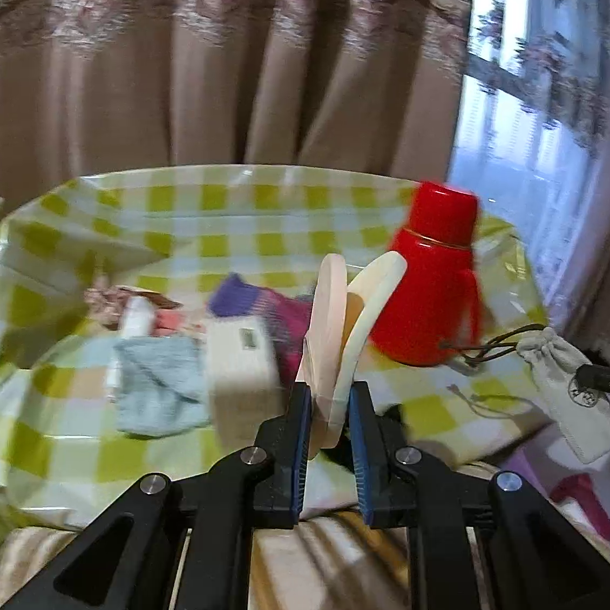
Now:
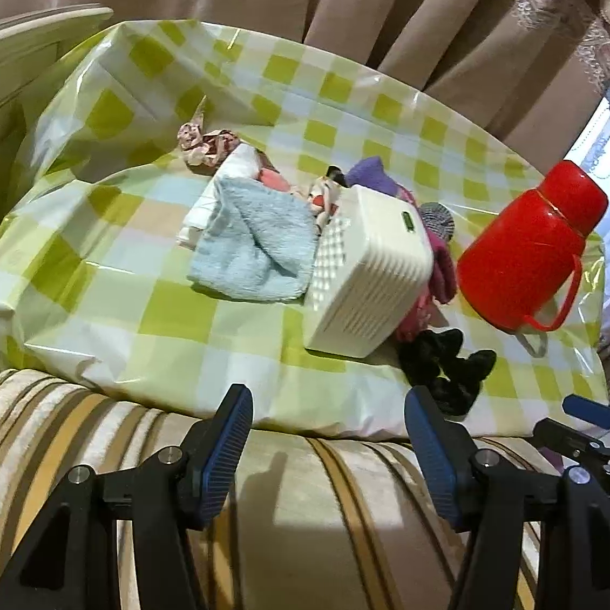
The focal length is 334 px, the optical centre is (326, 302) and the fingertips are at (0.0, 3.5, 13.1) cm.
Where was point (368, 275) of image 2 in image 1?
[224, 399]
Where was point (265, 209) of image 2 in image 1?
[157, 357]
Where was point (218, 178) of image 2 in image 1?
[116, 342]
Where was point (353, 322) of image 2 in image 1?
[242, 431]
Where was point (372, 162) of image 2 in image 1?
[229, 283]
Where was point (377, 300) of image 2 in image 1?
[246, 412]
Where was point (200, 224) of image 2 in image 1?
[115, 384]
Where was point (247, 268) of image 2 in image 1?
[157, 410]
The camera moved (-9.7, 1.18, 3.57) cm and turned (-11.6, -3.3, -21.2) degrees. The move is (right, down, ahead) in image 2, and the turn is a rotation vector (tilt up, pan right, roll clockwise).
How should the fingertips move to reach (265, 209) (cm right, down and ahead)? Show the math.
Same point in image 1: (157, 357)
Lens distortion: too large to triangulate
Depth ≈ 27.3 cm
Right of the camera ≈ -5.2 cm
Down from the camera ≈ -8.0 cm
From the fingertips = (right, down, depth) - fingertips = (-5.2, -8.0, 27.3) - (0.0, 3.5, 13.1) = (-5.2, -11.5, 14.2) cm
If I closed now, would that point be between the fingertips? no
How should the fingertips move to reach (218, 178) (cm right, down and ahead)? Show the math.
Same point in image 1: (116, 342)
Lens distortion: too large to triangulate
Depth ≈ 26.3 cm
Right of the camera ≈ -9.3 cm
Down from the camera ≈ -10.7 cm
From the fingertips = (right, down, depth) - fingertips = (-9.3, -10.7, 26.3) - (0.0, 3.5, 13.1) = (-9.3, -14.2, 13.2) cm
If I closed now, would that point be between the fingertips? no
